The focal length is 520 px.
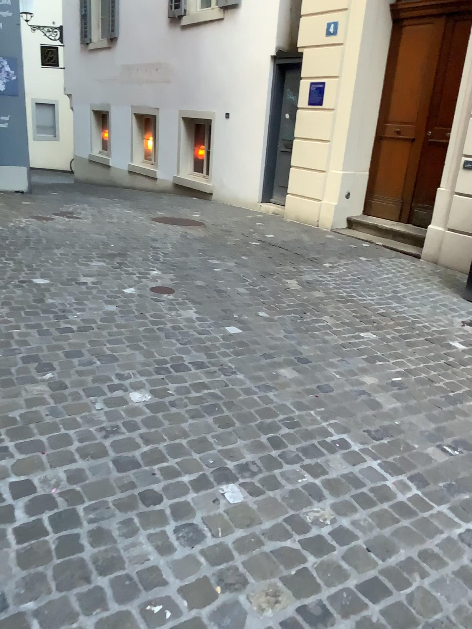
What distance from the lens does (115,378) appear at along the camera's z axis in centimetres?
249

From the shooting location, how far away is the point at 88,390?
92.3 inches

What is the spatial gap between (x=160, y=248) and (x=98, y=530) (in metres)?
3.54

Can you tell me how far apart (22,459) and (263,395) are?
114cm

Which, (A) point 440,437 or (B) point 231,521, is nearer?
(B) point 231,521

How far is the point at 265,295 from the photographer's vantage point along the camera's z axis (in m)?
4.07

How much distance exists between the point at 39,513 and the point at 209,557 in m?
0.54

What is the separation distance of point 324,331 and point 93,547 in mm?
2274

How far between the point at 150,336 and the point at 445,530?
1813mm

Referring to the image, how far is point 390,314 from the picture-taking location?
402 centimetres

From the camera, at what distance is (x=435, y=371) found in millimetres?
3125

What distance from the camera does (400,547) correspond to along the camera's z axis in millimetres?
1700

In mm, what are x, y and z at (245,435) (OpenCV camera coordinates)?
(45, 538, 2205)

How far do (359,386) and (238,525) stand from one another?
1326mm

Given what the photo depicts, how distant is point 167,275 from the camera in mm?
4145

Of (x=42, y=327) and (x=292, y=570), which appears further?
(x=42, y=327)

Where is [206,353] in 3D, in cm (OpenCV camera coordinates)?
(-16, 26, 291)

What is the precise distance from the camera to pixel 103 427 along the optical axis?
6.87 feet

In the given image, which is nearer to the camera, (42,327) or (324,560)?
(324,560)

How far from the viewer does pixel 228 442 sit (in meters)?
2.14

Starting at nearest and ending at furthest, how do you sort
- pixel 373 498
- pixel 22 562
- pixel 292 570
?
pixel 22 562 → pixel 292 570 → pixel 373 498

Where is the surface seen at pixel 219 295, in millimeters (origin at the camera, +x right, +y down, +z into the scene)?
(-121, -95, 3900)

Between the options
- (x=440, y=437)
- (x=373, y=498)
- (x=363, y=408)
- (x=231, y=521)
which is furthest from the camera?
(x=363, y=408)
